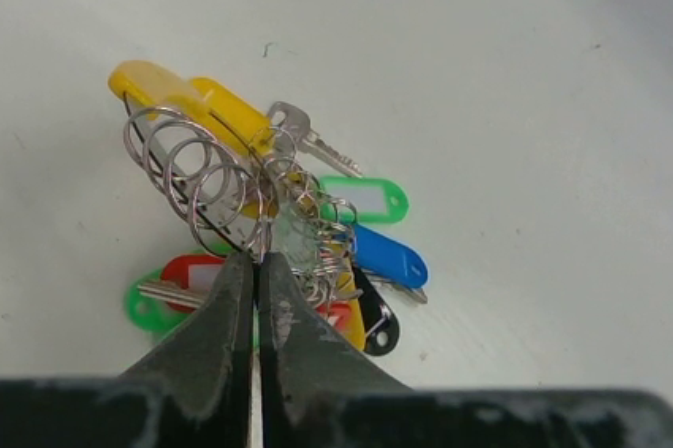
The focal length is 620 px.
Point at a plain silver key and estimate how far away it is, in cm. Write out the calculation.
Location: (285, 116)
Opposite edges: (275, 105), (346, 175)
Apparent size = √((346 - 275)² + (175 - 105)²) = 100 px
Physical size ≈ 4.6 cm
Depth = focal length × physical size / apparent size = 620 × 4.6 / 100 = 28.5 cm
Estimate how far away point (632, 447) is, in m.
0.031
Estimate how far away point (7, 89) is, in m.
0.256
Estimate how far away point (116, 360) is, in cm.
23.1
